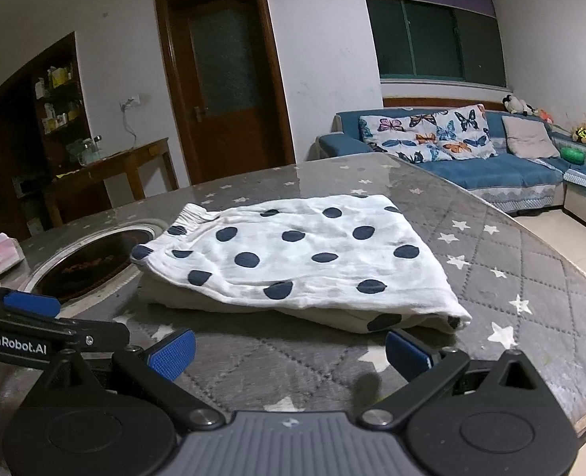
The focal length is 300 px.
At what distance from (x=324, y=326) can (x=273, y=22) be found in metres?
2.307

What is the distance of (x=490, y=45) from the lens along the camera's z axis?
2.358 metres

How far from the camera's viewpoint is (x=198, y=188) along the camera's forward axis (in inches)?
24.64

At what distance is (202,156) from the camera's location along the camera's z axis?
2.326 meters

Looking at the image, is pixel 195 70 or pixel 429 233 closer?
pixel 429 233

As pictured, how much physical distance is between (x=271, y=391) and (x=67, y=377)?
0.359 feet

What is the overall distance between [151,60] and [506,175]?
8.705 ft

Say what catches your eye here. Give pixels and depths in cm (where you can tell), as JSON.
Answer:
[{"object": "pink tissue pack", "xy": [1, 255]}, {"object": "garment", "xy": [302, 259], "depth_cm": 22.0}]

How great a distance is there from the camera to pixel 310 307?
0.585ft

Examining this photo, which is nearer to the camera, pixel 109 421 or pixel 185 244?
pixel 109 421

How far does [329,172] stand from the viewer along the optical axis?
56.2cm

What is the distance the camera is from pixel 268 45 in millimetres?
1836

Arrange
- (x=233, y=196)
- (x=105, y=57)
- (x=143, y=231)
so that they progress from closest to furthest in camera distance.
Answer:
(x=143, y=231) → (x=233, y=196) → (x=105, y=57)

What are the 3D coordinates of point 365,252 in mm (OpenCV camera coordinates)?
(54, 10, 214)

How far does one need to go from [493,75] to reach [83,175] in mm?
4137

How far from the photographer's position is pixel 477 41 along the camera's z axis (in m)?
2.358

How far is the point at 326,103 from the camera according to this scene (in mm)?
2079

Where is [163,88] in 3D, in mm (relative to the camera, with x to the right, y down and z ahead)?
(-985, -1171, 1897)
